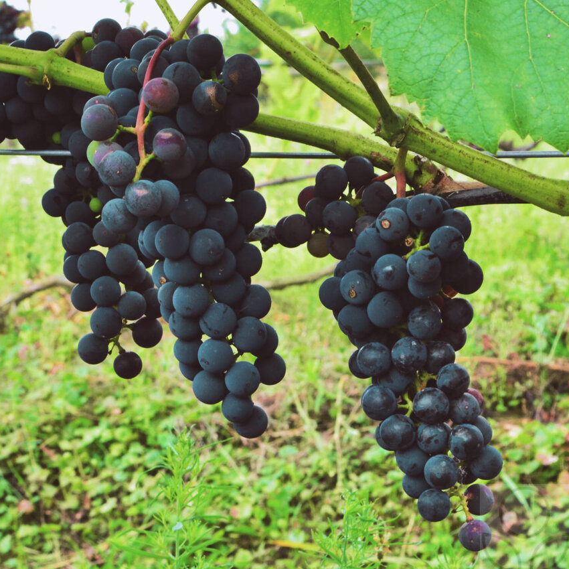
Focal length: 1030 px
Q: How far is the grape cluster near x=160, y=208 from the thin plant stem near x=142, y=107? Reply in plain English.
A: The thin plant stem near x=142, y=107 lies at a distance from the grape cluster near x=160, y=208 of about 4.5 centimetres.
Q: What's the range from the camera to the spot at pixel x=414, y=345? Reply in plain English.
A: Along the camera's viewing axis, the spot at pixel x=414, y=345 is 44.5 centimetres out.
Q: Estimate the distance from the camera to the spot at pixel x=186, y=304. Reply in plain English.
A: The spot at pixel x=186, y=304 lies at roughly 45.0 centimetres from the camera.
Q: How far from the camera would you say the grape cluster near x=160, y=208 is? Reply in plain English.
A: In this image, the depth of the grape cluster near x=160, y=208 is roughly 42.1 centimetres.
Q: Quick one: the spot at pixel x=375, y=310 nearer the lens than the spot at pixel x=5, y=96? Write 1 for yes and 0 for no.
A: 1
Q: Tell me the distance between the camera and the thin plant stem near x=142, y=107. Reply in plain English.
A: From where the picture was taken, the thin plant stem near x=142, y=107 is about 43.0 centimetres away.
Q: What is the depth value of the green vine stem near x=339, y=144? Reply in plain English.
A: The estimated depth of the green vine stem near x=339, y=144 from the camera is 48.0 centimetres.
